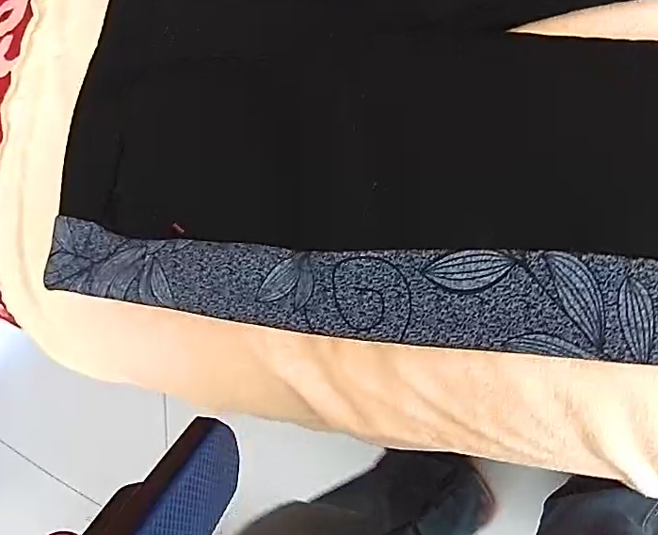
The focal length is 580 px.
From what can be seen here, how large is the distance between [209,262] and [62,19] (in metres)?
0.378

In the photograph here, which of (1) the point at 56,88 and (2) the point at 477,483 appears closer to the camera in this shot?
(1) the point at 56,88

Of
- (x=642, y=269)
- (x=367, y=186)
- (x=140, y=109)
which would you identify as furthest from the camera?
(x=140, y=109)

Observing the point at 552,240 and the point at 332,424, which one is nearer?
the point at 552,240

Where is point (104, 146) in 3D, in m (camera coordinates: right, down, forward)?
(-0.185, -0.093, 0.436)

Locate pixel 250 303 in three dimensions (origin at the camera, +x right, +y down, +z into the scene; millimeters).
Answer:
(-51, 23, 370)

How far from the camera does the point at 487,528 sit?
2.522 feet

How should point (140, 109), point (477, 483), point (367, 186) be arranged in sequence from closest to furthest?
point (367, 186), point (140, 109), point (477, 483)

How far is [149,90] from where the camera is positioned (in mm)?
425

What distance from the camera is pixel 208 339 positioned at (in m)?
0.429

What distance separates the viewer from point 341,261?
0.330 meters

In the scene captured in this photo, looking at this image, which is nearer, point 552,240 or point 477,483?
point 552,240

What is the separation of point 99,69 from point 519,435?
1.412 ft

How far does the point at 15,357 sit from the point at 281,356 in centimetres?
137.8

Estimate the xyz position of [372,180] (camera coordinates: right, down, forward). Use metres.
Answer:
(0.023, -0.048, 0.319)

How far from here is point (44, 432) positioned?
1377mm

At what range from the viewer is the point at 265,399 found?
43.1 cm

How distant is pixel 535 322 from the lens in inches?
10.76

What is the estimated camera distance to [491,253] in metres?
0.282

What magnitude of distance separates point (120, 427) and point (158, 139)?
3.114 feet

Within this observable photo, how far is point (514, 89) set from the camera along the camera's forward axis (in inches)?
10.82

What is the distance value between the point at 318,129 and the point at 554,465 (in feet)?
0.829

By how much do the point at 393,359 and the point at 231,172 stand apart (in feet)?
0.524
